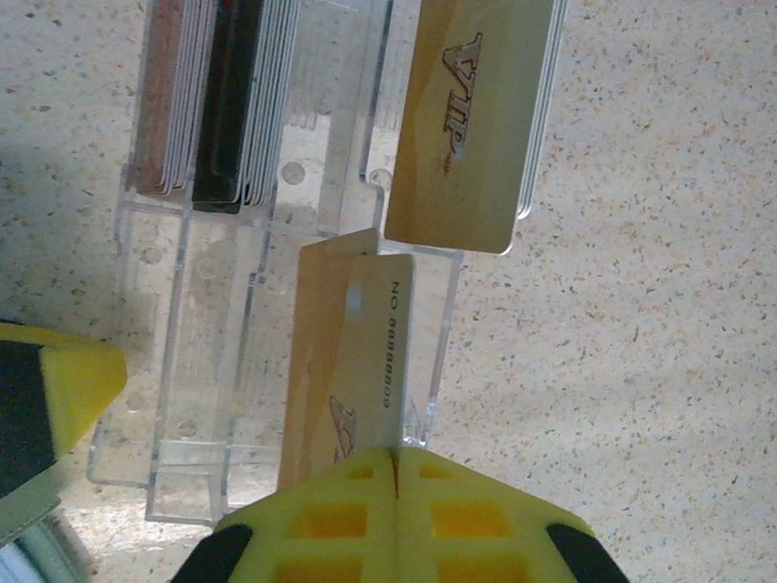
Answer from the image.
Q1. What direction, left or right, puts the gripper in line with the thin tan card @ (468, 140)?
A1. Right

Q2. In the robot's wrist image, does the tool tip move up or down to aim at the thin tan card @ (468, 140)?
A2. Up

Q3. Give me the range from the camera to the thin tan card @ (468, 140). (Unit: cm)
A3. Approx. 10.8cm

